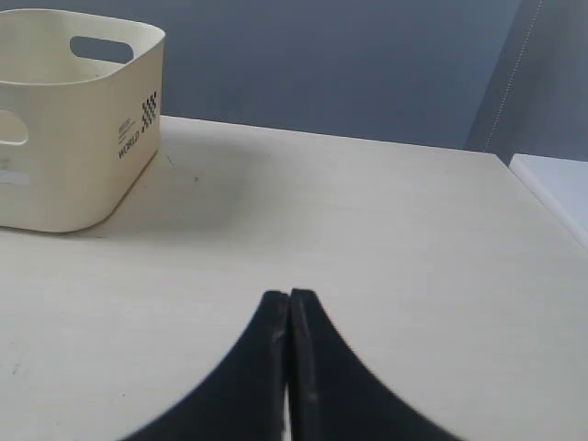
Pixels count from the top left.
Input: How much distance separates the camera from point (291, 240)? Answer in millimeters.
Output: Point (291, 240) appears at a camera distance of 453 millimeters.
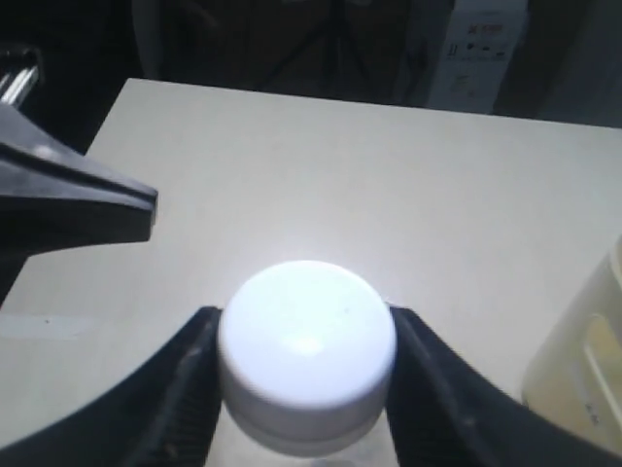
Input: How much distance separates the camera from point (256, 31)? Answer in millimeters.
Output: Point (256, 31) appears at a camera distance of 1606 millimeters.
